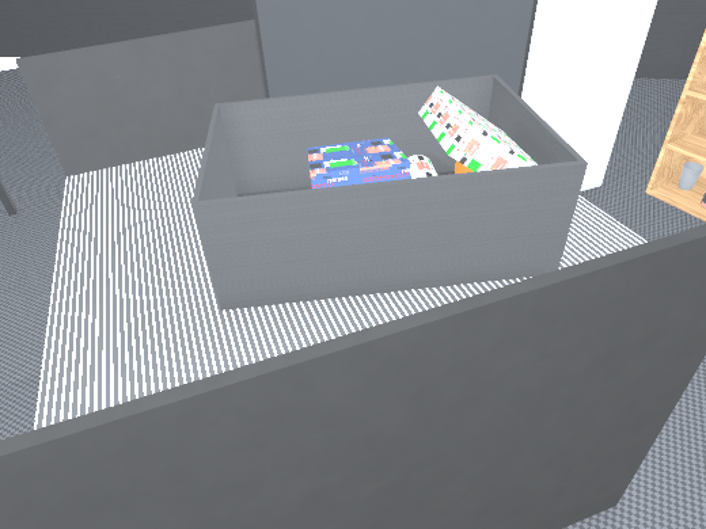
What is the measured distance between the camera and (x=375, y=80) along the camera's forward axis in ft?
4.009

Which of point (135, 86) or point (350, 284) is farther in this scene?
point (135, 86)

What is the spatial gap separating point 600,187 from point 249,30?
1.847 m

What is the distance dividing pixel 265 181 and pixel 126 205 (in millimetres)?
337

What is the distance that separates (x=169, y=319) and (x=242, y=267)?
0.173 meters

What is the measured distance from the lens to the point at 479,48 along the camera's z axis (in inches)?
46.52

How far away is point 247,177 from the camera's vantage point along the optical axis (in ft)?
3.817

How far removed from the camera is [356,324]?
855mm

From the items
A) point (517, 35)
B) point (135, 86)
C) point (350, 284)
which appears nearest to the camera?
point (350, 284)

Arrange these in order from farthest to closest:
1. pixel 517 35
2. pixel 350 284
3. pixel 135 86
1. pixel 135 86
2. pixel 517 35
3. pixel 350 284

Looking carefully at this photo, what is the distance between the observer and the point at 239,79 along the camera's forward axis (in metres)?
1.381

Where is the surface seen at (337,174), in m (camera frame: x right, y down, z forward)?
(-0.025, -0.144, 0.811)

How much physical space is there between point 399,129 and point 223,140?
38.7 centimetres

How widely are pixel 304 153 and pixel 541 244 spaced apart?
545 millimetres

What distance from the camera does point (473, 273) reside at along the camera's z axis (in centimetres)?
90.5

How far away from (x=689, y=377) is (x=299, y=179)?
87.7 centimetres

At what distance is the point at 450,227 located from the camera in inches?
32.89

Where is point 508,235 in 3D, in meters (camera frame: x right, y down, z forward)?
(0.256, -0.049, 0.861)

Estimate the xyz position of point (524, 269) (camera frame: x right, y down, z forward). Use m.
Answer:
(0.299, 0.008, 0.914)

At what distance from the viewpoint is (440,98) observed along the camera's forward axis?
36.14 inches

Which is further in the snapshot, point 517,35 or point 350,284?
point 517,35

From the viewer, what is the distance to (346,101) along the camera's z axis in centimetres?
108.2
